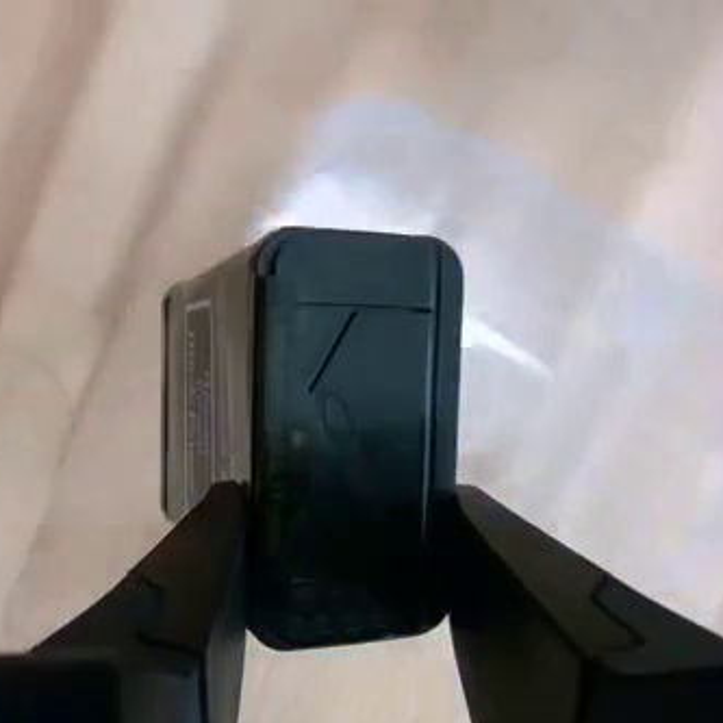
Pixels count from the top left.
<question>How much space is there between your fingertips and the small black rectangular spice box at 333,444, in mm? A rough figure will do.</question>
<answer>18 millimeters</answer>
